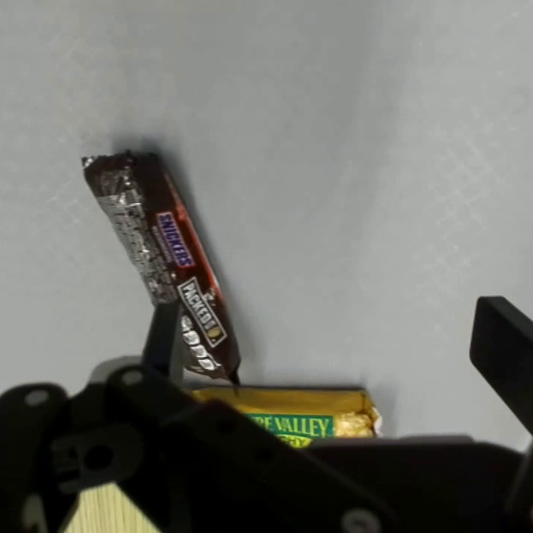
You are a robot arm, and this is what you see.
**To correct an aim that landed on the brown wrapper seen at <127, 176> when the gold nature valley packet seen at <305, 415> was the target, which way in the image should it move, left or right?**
right

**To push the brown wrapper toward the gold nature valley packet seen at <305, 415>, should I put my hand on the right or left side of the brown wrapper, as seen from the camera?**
left

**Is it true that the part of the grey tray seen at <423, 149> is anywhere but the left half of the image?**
yes

